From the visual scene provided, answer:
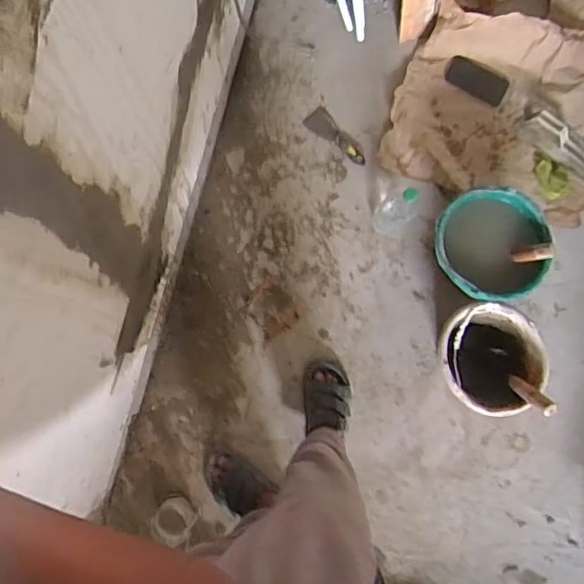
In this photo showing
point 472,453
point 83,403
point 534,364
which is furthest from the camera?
point 472,453

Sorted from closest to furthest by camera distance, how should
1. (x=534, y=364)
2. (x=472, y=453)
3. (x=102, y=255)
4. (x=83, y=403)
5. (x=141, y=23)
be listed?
(x=141, y=23) → (x=102, y=255) → (x=83, y=403) → (x=534, y=364) → (x=472, y=453)

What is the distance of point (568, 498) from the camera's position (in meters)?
1.368

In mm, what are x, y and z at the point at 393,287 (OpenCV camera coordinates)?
(264, -14, 1462)

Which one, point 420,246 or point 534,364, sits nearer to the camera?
point 534,364

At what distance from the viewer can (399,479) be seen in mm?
1417

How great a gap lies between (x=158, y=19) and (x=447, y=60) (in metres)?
0.949

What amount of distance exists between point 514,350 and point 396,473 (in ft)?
1.382

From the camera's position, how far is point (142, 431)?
1.402 metres

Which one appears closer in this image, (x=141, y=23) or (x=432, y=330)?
(x=141, y=23)

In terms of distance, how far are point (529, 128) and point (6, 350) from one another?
1413 millimetres

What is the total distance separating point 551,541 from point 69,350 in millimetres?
1206

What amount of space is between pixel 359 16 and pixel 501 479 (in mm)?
1258

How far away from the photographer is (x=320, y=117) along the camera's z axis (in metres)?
1.522

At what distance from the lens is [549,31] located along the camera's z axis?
1.451 metres

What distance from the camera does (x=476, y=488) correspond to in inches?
55.68

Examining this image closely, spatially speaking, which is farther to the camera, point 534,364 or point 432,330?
point 432,330

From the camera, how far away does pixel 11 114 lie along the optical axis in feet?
1.661

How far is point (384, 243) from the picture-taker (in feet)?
4.778

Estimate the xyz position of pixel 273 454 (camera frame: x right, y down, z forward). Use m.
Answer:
(-0.046, 0.398, 1.384)

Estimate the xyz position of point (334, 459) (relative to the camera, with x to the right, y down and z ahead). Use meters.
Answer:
(0.068, 0.269, 0.915)

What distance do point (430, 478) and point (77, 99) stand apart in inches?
47.13

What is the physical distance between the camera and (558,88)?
58.60 inches
